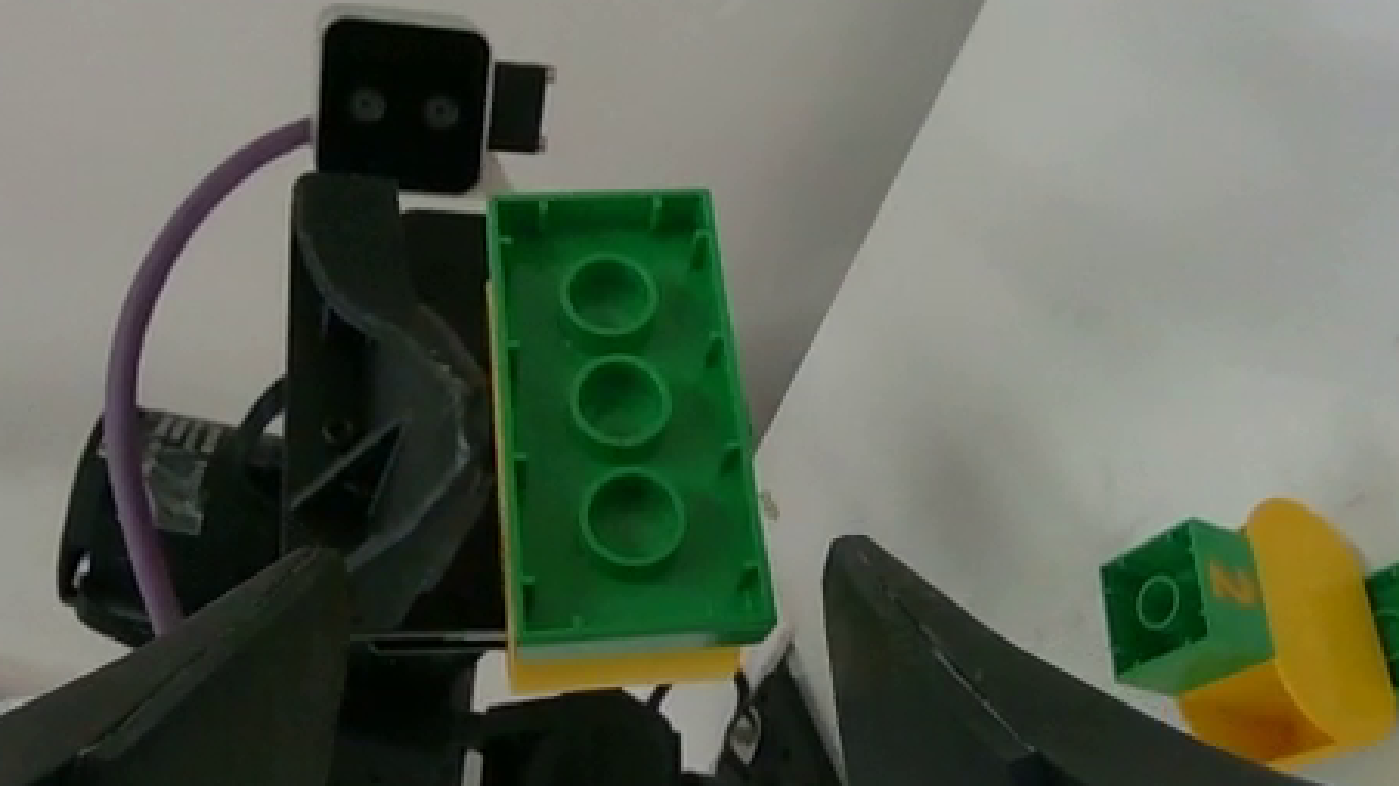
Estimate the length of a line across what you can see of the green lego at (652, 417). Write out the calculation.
True span ≈ 3.2 cm
Endpoints: (499, 429), (743, 411)
Apparent span = √((743 − 499)² + (429 − 411)²) = 245 px
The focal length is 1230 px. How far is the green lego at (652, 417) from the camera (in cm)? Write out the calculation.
Depth = focal length × true span ÷ apparent span = 1230 × 3.2 ÷ 245 = 16.1 cm
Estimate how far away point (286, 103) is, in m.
0.63
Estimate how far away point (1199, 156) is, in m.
0.43
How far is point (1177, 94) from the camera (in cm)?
44.6
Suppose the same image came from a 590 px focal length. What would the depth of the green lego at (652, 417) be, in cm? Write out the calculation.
Depth = focal length × true span ÷ apparent span = 590 × 3.2 ÷ 245 = 7.7 cm
